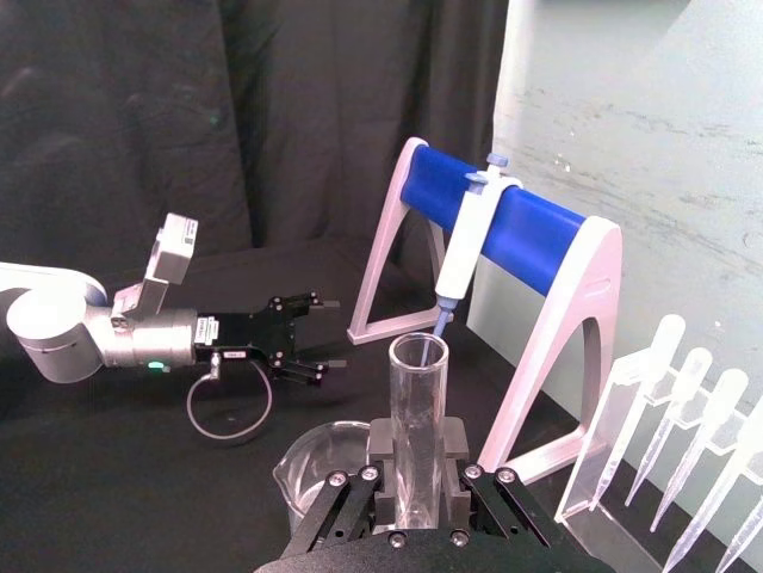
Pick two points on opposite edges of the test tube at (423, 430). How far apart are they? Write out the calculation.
Real span ~ 1.5 cm
Edges: (392, 430), (442, 430)
Span in pixels = 442 - 392 = 50 px
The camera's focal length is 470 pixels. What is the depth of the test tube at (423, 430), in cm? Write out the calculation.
Depth = focal length * real span / span in pixels = 470 * 1.5 / 50 = 14.1 cm
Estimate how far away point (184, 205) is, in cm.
79.9
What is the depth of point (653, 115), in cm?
67.2
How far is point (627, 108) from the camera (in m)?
0.704
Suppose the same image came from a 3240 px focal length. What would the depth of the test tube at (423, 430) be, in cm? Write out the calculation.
Depth = focal length * real span / span in pixels = 3240 * 1.5 / 50 = 97.2 cm
